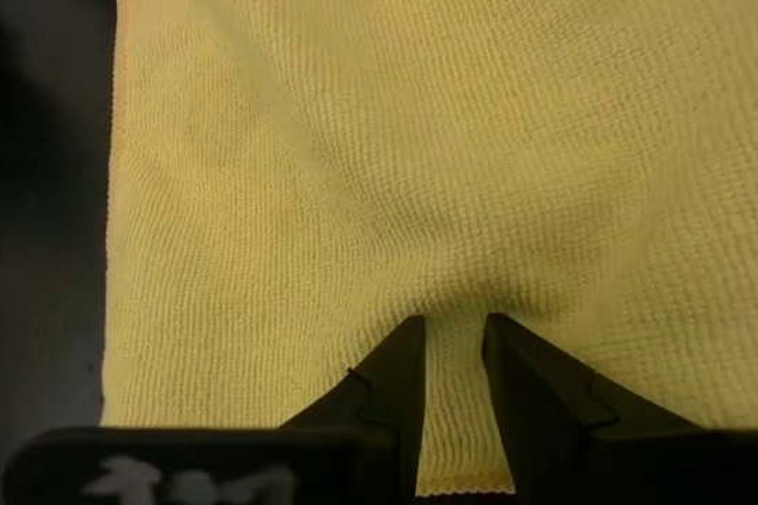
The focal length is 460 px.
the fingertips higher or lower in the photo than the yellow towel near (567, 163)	lower
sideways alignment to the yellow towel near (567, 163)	right: 1 inch
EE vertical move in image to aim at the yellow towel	up
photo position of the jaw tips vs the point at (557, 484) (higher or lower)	higher
